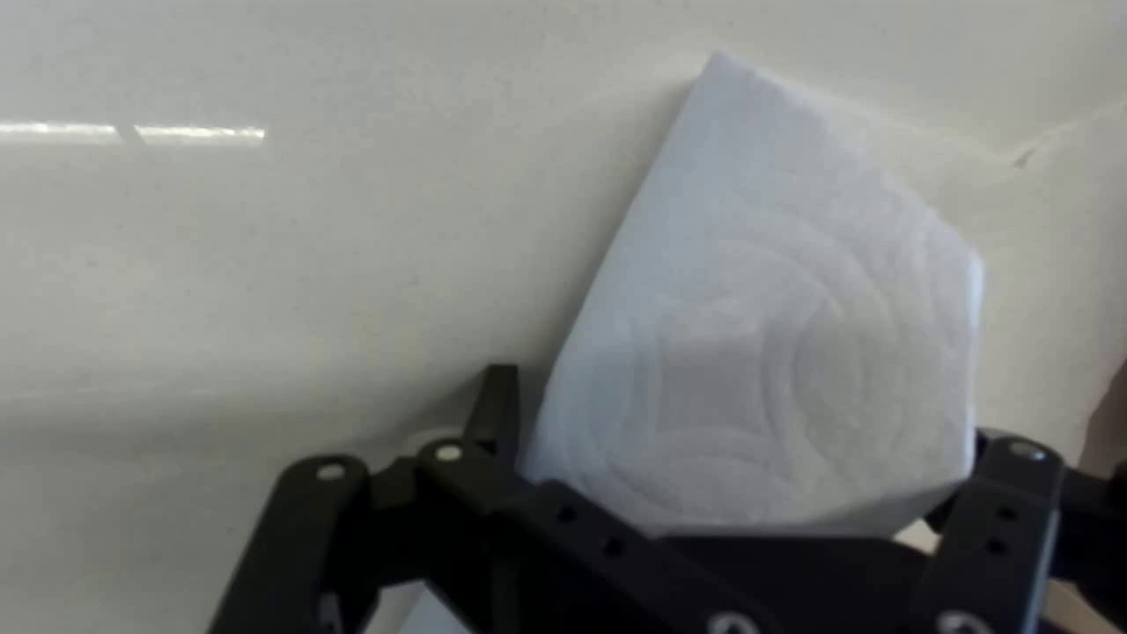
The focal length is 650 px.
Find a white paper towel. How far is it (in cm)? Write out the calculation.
Location: (757, 399)
Opposite edges: (606, 257), (971, 431)
Size in the image = √((971 - 606)² + (431 - 257)²) = 404 px
Physical size ≈ 7.9 cm
Depth = focal length × physical size / size in the image = 650 × 7.9 / 404 = 12.7 cm
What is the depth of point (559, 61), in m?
0.132
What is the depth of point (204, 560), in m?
0.151
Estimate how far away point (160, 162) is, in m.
0.118
